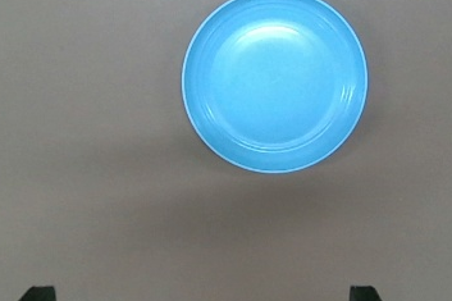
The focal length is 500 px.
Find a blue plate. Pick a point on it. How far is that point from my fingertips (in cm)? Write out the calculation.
Where the fingertips would meet: at (204, 297), depth ≈ 16.4 cm
Blue plate: at (275, 71), depth ≈ 54.3 cm
Ahead = object depth − fingertip depth = 54.3 − 16.4 = 37.9 cm
Right of the fingertips ≈ 5.4 cm
Down from the fingertips ≈ -10.4 cm
Straight-line distance = √(ahead² + right² + down²) = √(37.9² + 5.4² + (-10.4)²) = 39.7 cm
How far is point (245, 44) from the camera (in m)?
0.54
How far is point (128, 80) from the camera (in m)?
0.55
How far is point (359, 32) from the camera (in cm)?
54.1
